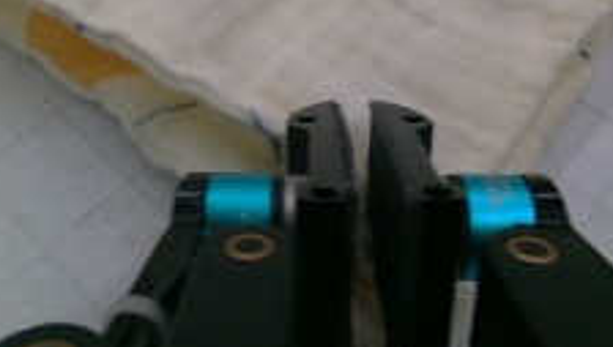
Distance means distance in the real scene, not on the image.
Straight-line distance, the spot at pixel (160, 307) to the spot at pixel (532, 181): 52 millimeters.
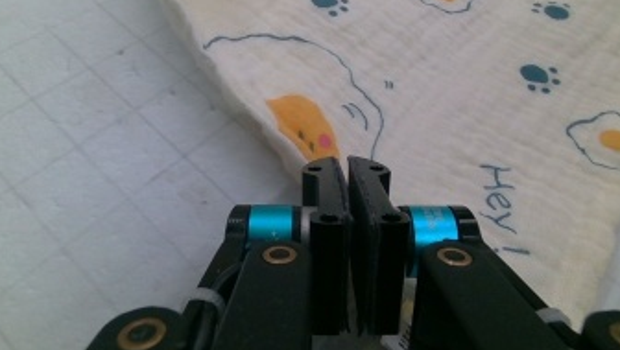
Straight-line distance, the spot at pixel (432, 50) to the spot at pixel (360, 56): 30 millimeters.
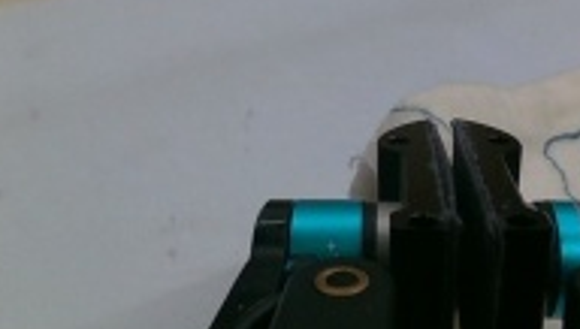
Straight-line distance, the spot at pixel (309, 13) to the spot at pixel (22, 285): 155 millimeters.
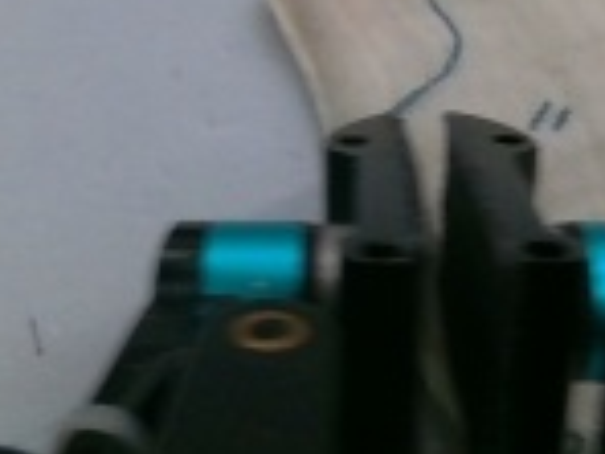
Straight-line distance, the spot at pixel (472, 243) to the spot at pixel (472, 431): 17 millimeters.
